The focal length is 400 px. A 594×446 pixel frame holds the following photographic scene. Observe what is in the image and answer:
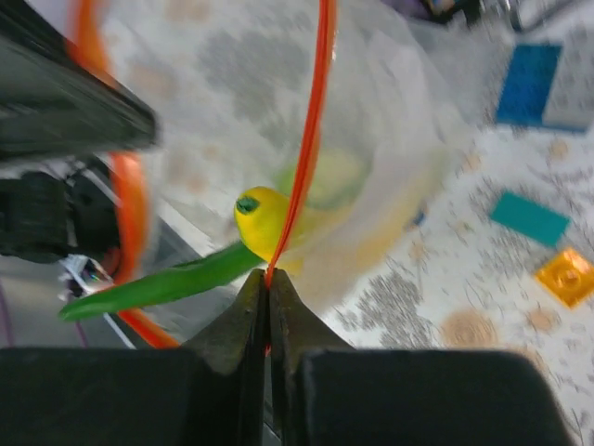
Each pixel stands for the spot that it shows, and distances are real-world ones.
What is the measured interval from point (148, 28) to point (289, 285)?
0.533 meters

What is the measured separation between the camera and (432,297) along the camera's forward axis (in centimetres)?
34.6

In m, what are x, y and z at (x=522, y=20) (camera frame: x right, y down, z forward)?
(0.186, -0.167, 0.343)

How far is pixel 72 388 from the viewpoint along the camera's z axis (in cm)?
3.0

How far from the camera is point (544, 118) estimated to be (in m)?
0.304

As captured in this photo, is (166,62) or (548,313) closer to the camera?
(548,313)

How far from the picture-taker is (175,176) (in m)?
0.474

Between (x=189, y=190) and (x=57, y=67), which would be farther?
(x=189, y=190)

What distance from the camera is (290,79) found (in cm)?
42.9

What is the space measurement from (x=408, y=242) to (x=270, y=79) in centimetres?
22.9

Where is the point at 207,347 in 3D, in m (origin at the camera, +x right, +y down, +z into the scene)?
(-0.017, 0.023, 0.074)

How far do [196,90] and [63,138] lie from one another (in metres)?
0.344

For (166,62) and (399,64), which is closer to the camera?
(399,64)

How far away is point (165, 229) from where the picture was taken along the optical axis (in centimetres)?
47.4

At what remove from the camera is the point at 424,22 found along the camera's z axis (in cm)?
34.5

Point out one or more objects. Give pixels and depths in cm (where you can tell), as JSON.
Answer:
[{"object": "zipper", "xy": [315, 121]}, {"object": "long green pod", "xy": [162, 283], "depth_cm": 16.1}]

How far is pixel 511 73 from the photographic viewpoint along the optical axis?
32.8 cm
